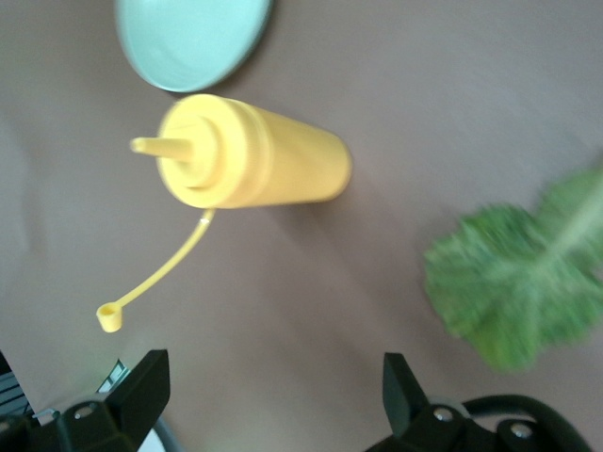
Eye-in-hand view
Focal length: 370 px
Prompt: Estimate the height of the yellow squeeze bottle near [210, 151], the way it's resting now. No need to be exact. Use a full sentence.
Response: As it sits, the yellow squeeze bottle near [210, 151] is 19 cm tall.

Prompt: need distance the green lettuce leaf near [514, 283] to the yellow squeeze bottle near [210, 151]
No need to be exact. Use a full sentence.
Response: The real-world distance between the green lettuce leaf near [514, 283] and the yellow squeeze bottle near [210, 151] is approximately 23 cm.

